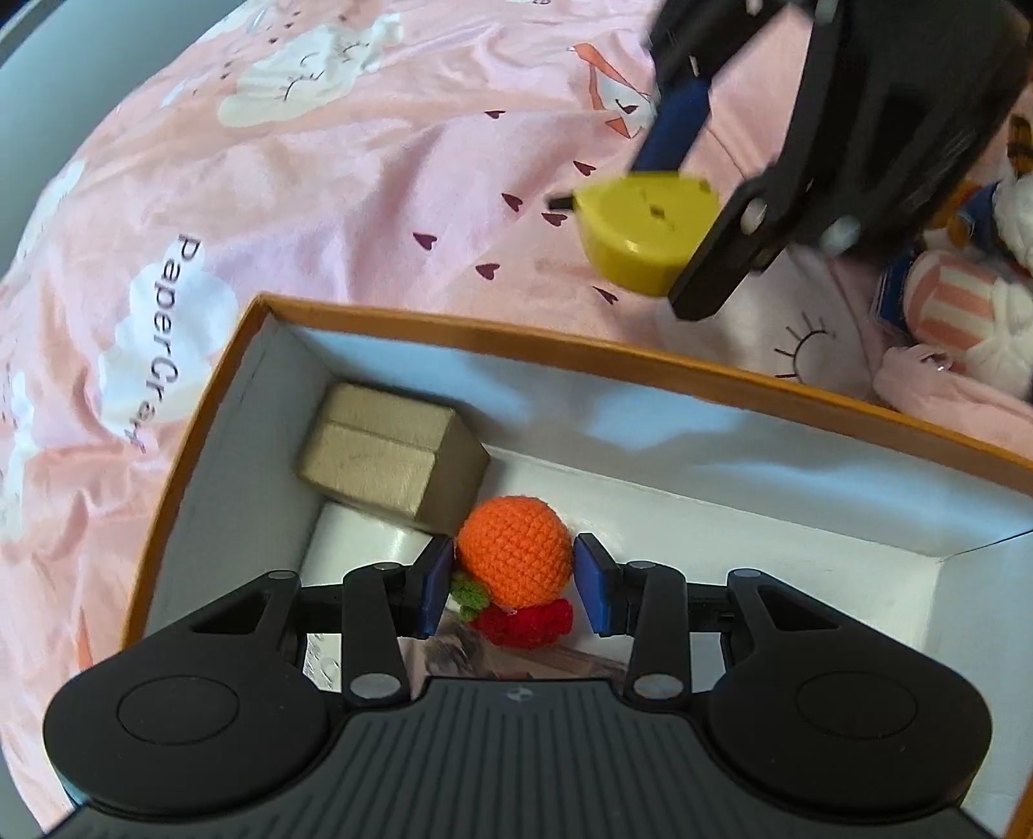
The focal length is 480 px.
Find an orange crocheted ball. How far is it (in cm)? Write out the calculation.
Position in the image: (514, 549)
Opposite edges: (482, 582), (558, 517)
Span in the image = √((558 − 482)² + (582 − 517)²) = 100 px
Actual span ≈ 3.0 cm
Distance from the camera = focal length × actual span ÷ span in the image = 480 × 3.0 ÷ 100 = 14.4 cm
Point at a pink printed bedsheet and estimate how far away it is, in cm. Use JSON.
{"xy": [322, 193], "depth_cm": 25.7}
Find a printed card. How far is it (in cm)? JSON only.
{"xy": [470, 657], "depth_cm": 17.6}
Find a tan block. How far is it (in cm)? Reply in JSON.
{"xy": [390, 448], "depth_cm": 17.7}
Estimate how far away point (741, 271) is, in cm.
13.4
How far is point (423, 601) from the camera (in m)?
0.099
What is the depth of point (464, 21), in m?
0.347
